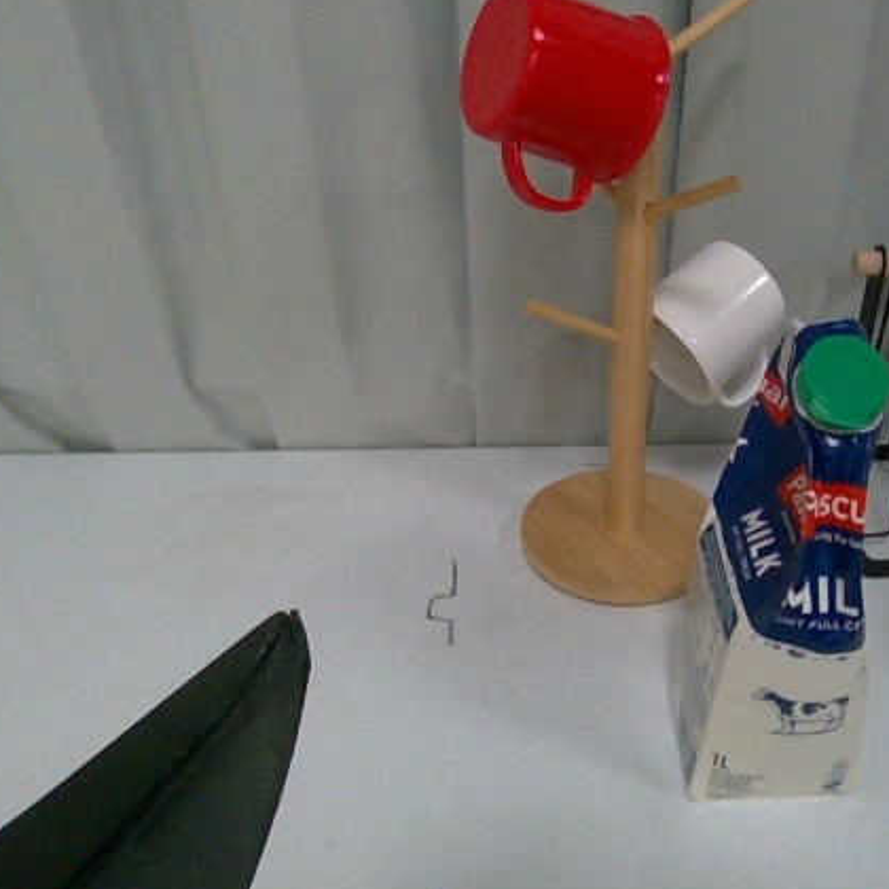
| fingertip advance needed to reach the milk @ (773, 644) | 0.146 m |
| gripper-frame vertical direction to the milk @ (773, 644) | Down |
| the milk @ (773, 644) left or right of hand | Right |
